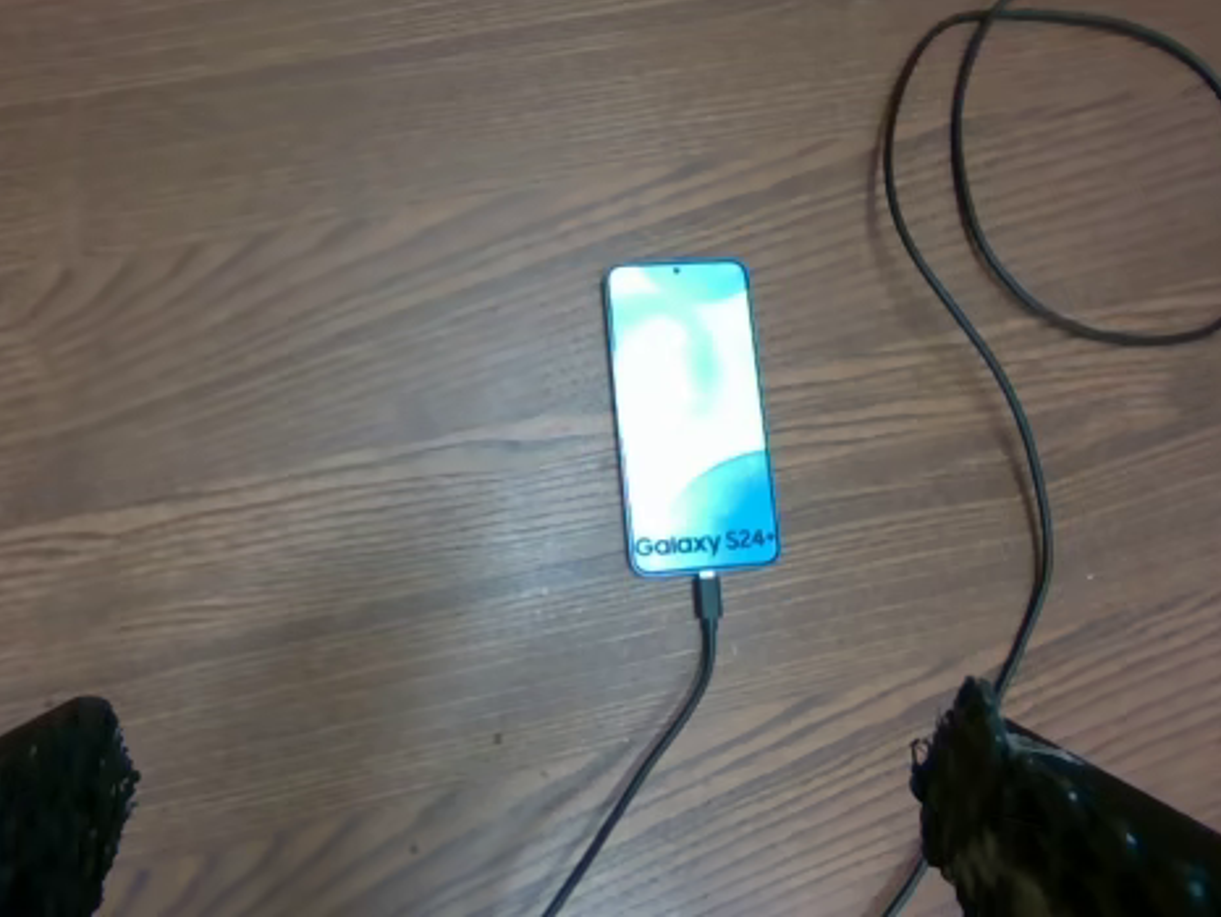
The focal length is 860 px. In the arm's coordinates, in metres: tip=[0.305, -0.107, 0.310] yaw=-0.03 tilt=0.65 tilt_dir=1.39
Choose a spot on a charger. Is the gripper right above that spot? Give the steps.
Charger: pixel (706, 637)
Where the gripper would land: (460, 636)
Error right in the picture ≈ 0.119 m
Error up in the picture ≈ 0.001 m
Picture right, in the arm's axes = (cos(yaw), sin(yaw)) = (cos(-0.03), sin(-0.03)) = (1.000, -0.030)
Picture up, in the arm's axes = (-sin(yaw), cos(yaw)) = (0.030, 1.000)
Move = error right * picture right + error up * picture up = 0.119 * (1.000, -0.030) + 0.001 * (0.030, 1.000) = (0.119, -0.003) m
New position = tip + move = (0.305, -0.107) + (0.119, -0.003) = (0.424, -0.110) m
Distance to move = sqrt(0.119^2 + (-0.003)^2) = 0.119 m
Lined up (within 0.02 m)? 0.119 >= 0.02, so no
